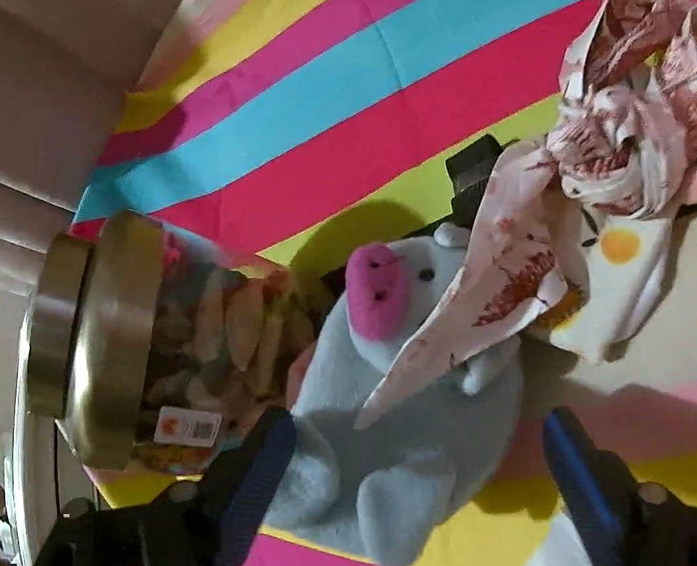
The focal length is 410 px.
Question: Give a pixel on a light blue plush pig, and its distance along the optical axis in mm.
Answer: (408, 418), 120 mm

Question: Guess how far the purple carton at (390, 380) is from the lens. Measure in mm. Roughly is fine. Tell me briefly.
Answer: I can't find the purple carton in this picture.

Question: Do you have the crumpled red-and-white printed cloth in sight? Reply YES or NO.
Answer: YES

